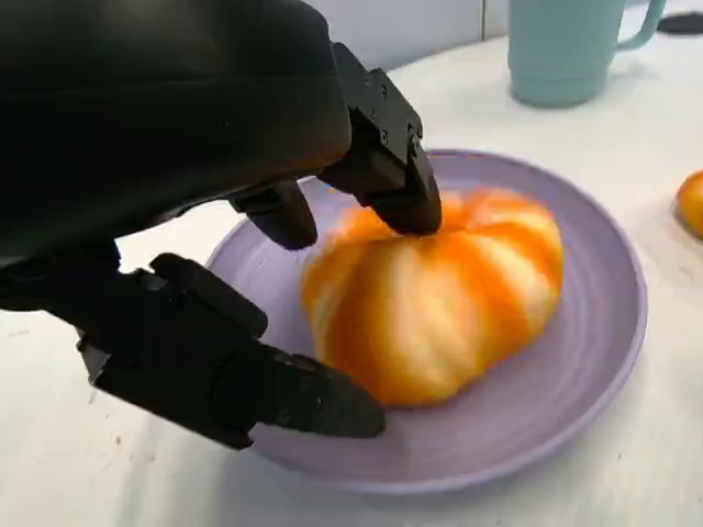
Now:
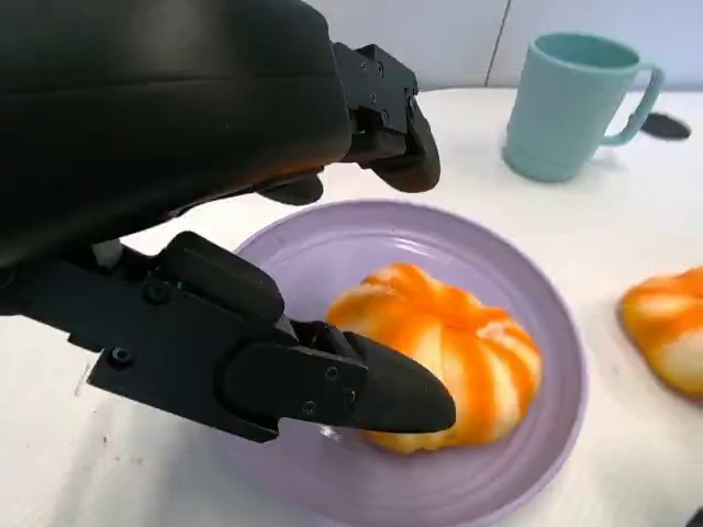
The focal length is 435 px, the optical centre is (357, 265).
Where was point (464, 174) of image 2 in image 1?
[473, 120]
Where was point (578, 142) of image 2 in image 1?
[588, 51]
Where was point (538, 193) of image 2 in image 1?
[558, 120]
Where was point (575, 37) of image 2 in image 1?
out of view
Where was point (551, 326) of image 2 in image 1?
[594, 234]
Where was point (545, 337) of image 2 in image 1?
[589, 248]
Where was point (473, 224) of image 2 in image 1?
[485, 153]
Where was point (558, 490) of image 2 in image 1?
[640, 410]
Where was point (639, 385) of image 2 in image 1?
out of view
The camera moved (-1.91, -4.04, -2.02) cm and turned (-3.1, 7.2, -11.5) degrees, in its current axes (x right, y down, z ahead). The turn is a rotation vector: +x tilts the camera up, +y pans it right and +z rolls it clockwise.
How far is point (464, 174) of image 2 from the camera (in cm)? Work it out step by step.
Match in image 1: (473, 120)
Lens distortion: small
Without the rotation = (473, 120) rotated by (3.1, -7.2, 11.5) degrees = (446, 119)
Shift in y = 119 − 174 = -55 px
Pixels from centre = 119 − 265 = -146 px
Depth = (focal length × move down − pixels from centre × move ahead) ÷ shift = (435 × (-4.04) − (-146) × (-2.02)) ÷ (-55) = (-1757.4 − 294.92) ÷ (-55) = -2052.32 ÷ (-55) = 37.3 cm
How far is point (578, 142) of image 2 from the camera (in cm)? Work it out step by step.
Match in image 1: (588, 51)
Lens distortion: small
Without the rotation = (588, 51) rotated by (3.1, -7.2, 11.5) degrees = (565, 79)
Shift in y = 79 − 142 = -63 px
Pixels from centre = 79 − 265 = -186 px
Depth = (focal length × move down − pixels from centre × move ahead) ÷ shift = (435 × (-4.04) − (-186) × (-2.02)) ÷ (-63) = (-1757.4 − 375.72) ÷ (-63) = -2133.12 ÷ (-63) = 33.9 cm
